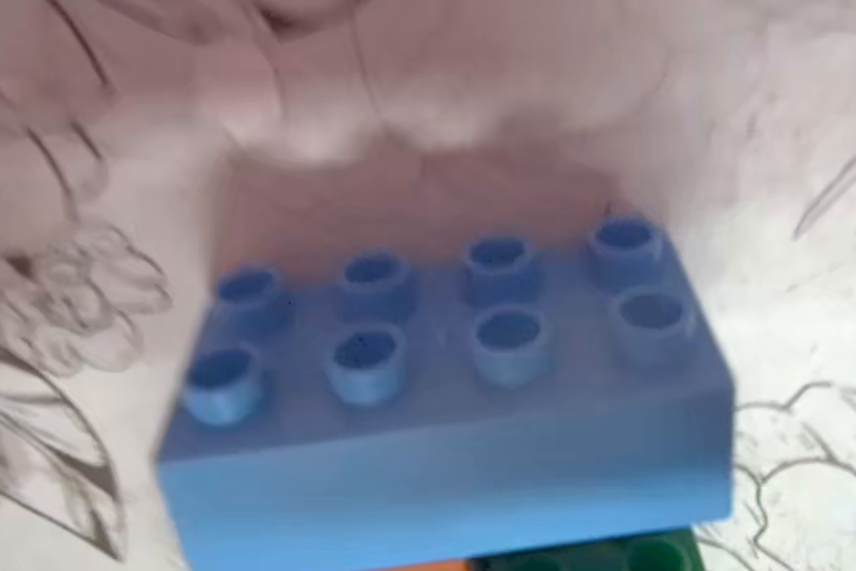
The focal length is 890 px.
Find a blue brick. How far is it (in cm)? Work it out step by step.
Position in the image: (305, 485)
Edges: (162, 440), (724, 363)
Size in the image = sqrt((724 - 162)^2 + (440 - 363)^2) = 567 px
Real size: about 6.4 cm
Distance = focal length * real size / size in the image = 890 * 6.4 / 567 = 10.0 cm
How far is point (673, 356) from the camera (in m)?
0.10
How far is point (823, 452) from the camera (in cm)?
14.7
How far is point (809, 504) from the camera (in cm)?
15.3
